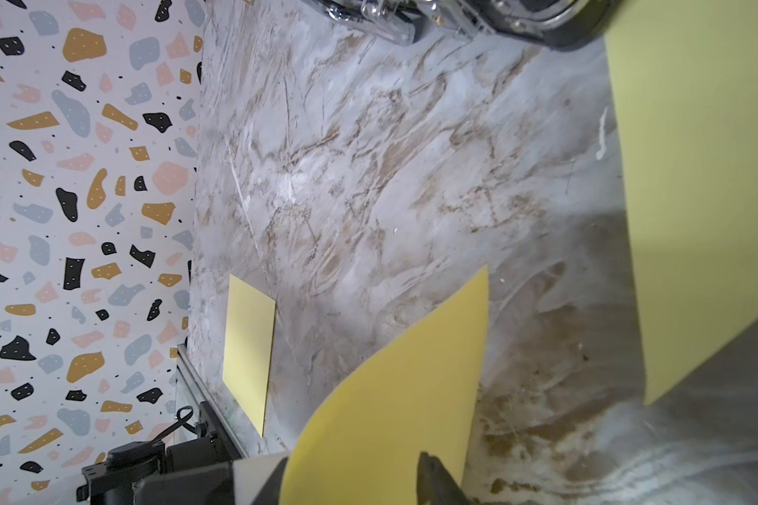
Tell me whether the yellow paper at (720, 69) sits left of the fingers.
Nope.
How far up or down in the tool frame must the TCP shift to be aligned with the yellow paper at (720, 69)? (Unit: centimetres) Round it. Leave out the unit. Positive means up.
10
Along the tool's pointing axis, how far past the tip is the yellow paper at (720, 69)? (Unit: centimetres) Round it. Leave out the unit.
6
